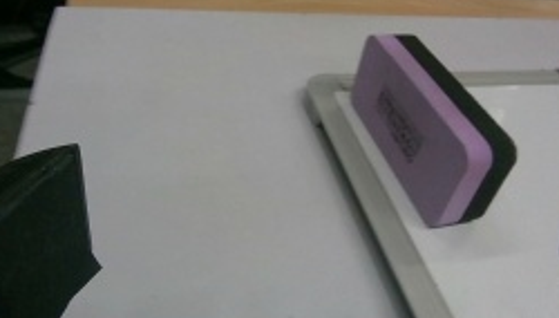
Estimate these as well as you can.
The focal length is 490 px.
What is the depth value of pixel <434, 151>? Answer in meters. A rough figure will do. 0.23
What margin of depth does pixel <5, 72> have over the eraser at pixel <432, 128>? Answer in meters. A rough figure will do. 1.03
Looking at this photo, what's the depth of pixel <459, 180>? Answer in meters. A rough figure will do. 0.22
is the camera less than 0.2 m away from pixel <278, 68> nope
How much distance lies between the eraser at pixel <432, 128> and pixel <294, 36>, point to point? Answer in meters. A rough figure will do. 0.19
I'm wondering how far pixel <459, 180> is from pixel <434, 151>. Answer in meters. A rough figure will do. 0.02
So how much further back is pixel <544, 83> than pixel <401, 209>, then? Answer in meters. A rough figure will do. 0.11
